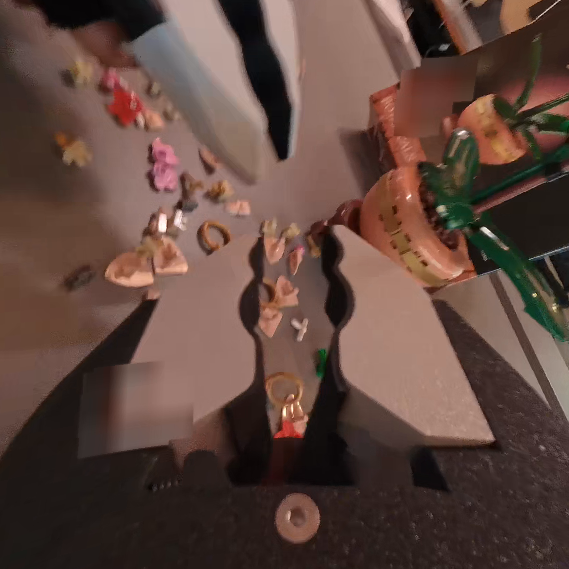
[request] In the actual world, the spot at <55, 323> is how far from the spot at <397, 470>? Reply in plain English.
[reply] Around 12.6 cm.
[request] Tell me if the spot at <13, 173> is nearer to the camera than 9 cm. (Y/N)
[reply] N
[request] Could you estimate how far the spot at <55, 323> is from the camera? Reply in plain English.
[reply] Somewhere near 13.5 cm.
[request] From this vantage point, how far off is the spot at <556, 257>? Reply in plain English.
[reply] Somewhere near 153.1 cm.
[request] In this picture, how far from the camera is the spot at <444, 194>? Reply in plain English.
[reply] Maybe 14.4 cm.
